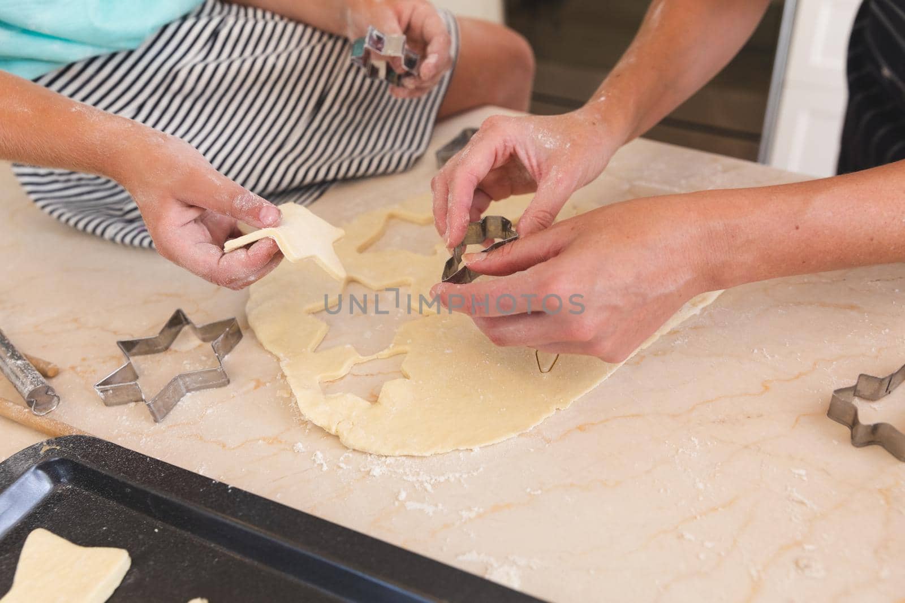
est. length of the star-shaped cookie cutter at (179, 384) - 98 mm
